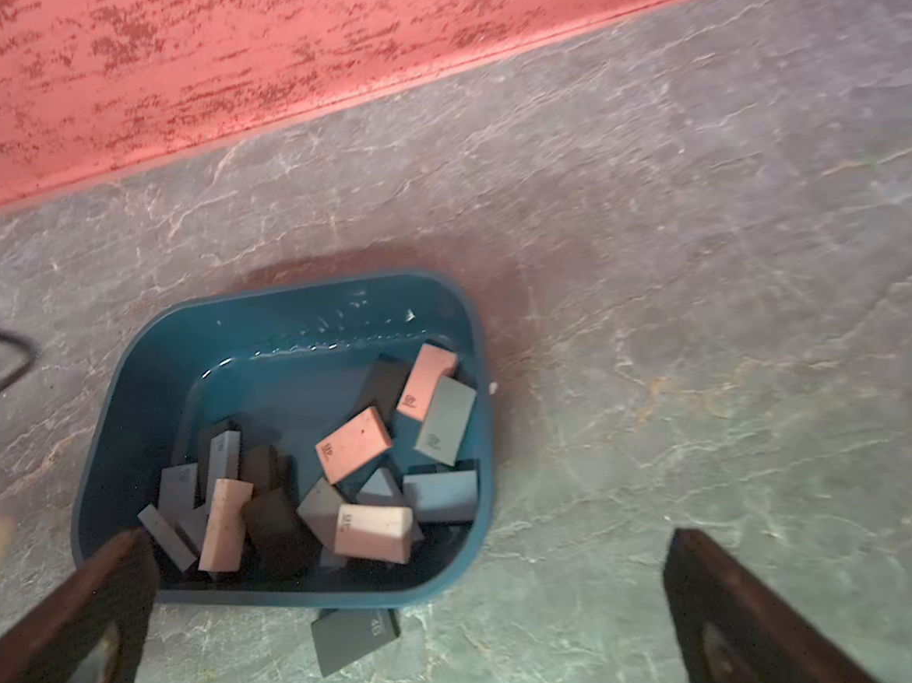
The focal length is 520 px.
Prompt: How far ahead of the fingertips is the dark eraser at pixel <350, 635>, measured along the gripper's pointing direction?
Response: 107 mm

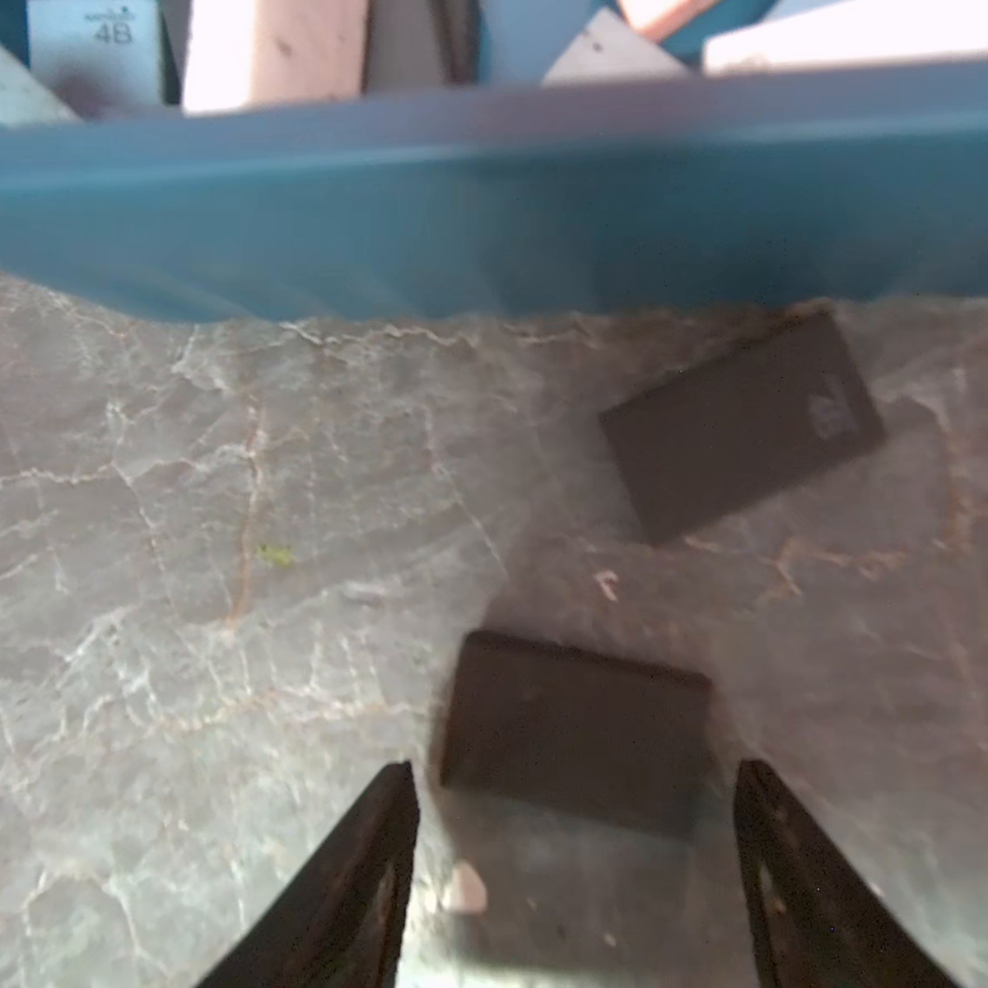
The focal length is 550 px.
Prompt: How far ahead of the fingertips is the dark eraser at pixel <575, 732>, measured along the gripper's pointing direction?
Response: 7 mm

